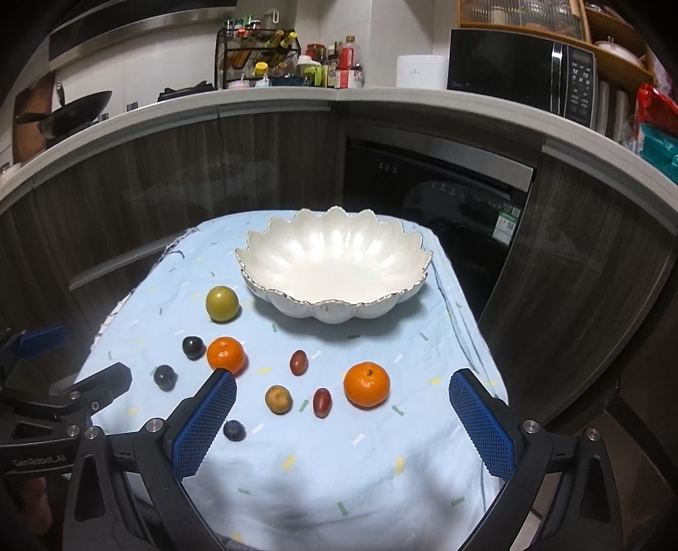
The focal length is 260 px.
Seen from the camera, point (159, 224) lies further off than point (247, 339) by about 11.2 inches.
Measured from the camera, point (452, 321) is 13.5 inches away.
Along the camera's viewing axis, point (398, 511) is 6.2 inches out.
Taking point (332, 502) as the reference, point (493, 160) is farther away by 9.8 inches.
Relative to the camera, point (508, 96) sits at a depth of 17.0 inches.
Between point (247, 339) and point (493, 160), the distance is 21.5 inches.
